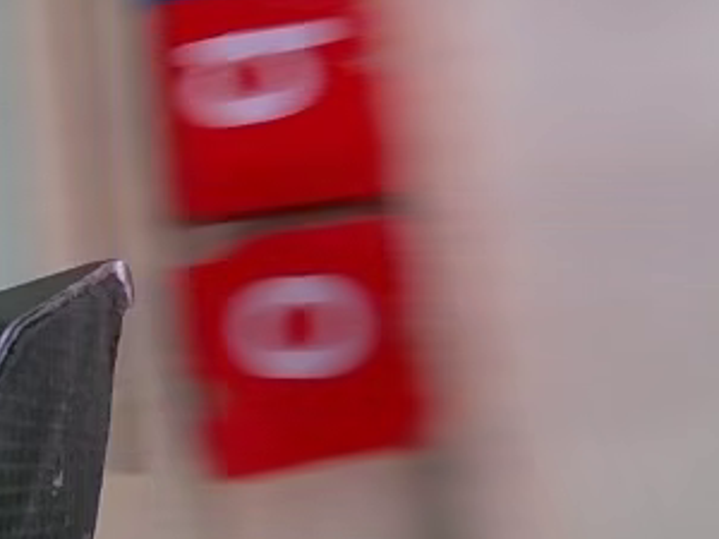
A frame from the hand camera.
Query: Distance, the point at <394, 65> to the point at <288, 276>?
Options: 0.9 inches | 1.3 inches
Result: 1.3 inches
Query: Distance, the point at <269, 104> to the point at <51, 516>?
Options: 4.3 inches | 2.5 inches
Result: 2.5 inches
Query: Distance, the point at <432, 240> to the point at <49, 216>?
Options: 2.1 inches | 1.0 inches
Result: 2.1 inches
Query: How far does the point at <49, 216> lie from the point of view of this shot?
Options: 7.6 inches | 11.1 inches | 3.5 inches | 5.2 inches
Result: 5.2 inches
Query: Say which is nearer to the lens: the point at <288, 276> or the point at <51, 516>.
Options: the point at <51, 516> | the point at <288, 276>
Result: the point at <51, 516>
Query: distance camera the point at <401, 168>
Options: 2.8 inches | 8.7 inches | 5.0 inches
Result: 5.0 inches
